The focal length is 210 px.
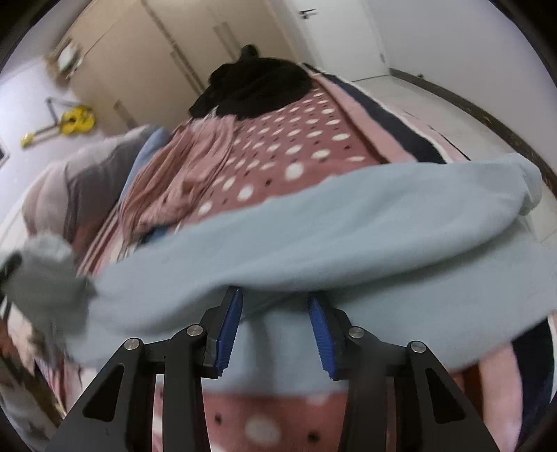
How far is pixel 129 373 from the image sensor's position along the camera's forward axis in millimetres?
50

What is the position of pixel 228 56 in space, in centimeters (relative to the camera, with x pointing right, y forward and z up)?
(-37.0, 128.7, 151.0)

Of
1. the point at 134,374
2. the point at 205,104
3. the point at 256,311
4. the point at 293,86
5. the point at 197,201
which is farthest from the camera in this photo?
the point at 205,104

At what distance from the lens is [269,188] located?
0.209 m

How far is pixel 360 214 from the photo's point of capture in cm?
13.1

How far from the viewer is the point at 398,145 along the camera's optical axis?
0.173 metres

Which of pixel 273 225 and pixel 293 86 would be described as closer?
pixel 273 225

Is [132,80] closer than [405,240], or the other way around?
[405,240]

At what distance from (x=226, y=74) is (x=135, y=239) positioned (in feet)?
1.625

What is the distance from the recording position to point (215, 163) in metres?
0.320

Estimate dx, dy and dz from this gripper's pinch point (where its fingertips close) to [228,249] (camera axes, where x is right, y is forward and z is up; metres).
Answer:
(-0.037, 0.043, 0.026)

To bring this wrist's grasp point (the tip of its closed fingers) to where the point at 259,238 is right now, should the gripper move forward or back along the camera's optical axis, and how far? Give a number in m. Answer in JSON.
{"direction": "forward", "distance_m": 0.033}

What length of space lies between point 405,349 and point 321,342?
3.7 centimetres

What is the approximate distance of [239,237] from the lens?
17.3 centimetres

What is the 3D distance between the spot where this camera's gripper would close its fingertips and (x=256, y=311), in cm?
1.7

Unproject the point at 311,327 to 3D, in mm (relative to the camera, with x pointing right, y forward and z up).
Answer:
(22, 114, -51)

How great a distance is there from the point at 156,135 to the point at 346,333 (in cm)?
44.5

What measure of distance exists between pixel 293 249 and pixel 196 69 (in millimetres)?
2011

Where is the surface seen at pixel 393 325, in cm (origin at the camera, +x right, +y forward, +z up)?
(6.3, 9.3, -4.6)

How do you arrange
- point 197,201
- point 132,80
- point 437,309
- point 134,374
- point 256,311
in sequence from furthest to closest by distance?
1. point 132,80
2. point 197,201
3. point 256,311
4. point 437,309
5. point 134,374

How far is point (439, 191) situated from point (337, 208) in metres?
0.077

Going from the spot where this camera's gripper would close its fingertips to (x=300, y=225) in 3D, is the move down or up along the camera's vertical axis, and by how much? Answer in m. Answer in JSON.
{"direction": "up", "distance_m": 0.045}

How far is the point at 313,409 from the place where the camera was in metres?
0.082

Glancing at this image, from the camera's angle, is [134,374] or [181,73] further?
[181,73]

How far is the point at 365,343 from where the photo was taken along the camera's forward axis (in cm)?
6.9

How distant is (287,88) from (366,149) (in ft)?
1.096

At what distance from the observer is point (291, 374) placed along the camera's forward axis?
10.0 cm
